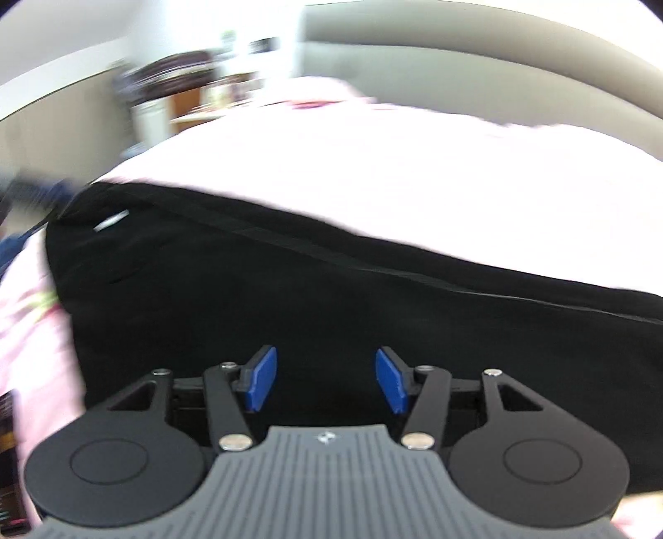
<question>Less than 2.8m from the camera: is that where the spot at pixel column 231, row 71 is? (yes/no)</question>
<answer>yes</answer>
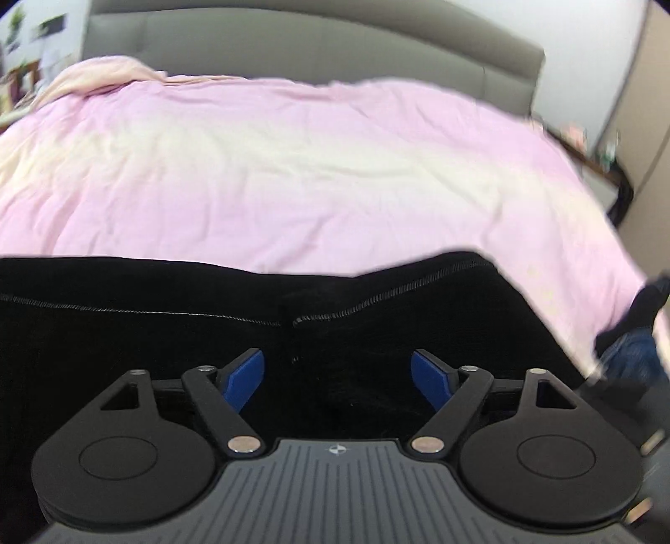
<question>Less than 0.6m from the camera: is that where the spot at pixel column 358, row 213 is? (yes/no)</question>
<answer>yes</answer>
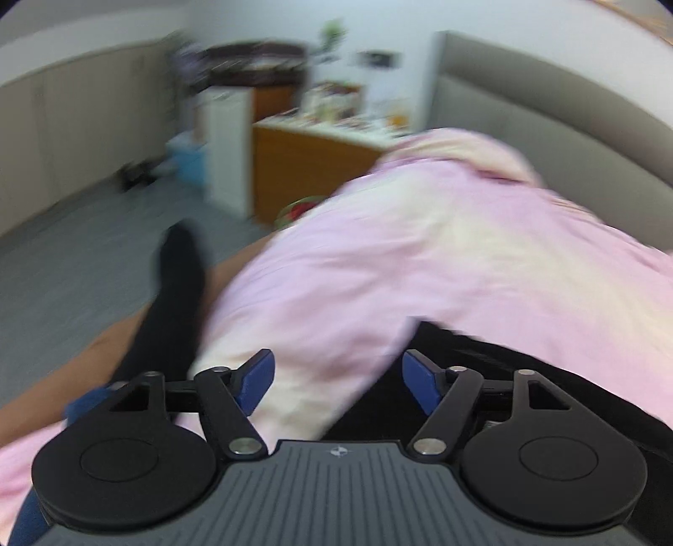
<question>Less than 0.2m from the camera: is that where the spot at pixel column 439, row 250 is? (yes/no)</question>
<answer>no</answer>
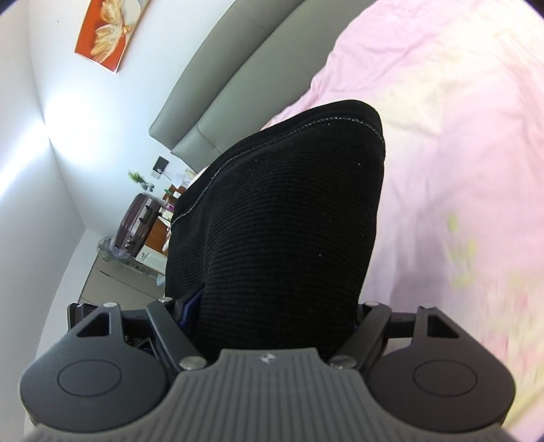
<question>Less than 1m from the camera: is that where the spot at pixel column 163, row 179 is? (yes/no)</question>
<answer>no</answer>
